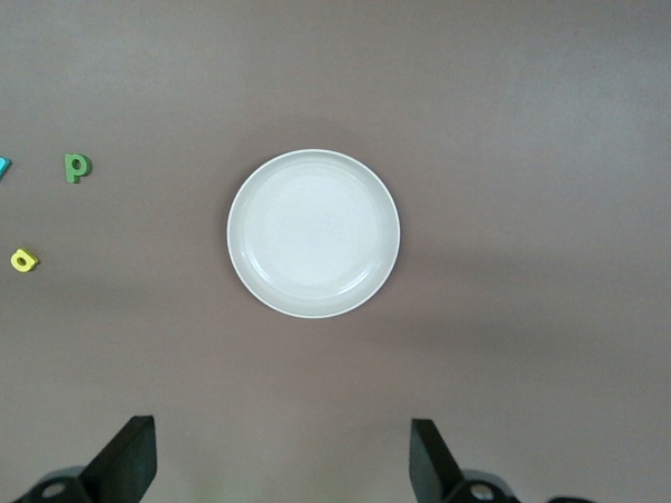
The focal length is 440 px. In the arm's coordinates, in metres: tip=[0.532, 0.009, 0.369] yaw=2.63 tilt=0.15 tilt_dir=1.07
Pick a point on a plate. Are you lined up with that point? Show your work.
Plate: at (314, 221)
Where the gripper would land: (302, 239)
Gap right in the picture ≈ 0.014 m
Gap up in the picture ≈ 0.023 m
Picture right, in the arm's axes = (cos(yaw), sin(yaw)) = (cos(2.63), sin(2.63)) = (-0.872, 0.490)
Picture up, in the arm's axes = (-sin(yaw), cos(yaw)) = (-0.490, -0.872)
Move = gap right · picture right + gap up · picture up = 0.014 · (-0.872, 0.490) + 0.023 · (-0.490, -0.872) = (-0.023, -0.013) m
Goal = tip + move = (0.532, 0.009) + (-0.023, -0.013) = (0.509, -0.004) m
Length of the move = √((-0.023)² + (-0.013)²) = 0.026 m
Lined up (within 0.02 m)? 0.026 ≥ 0.02, so no
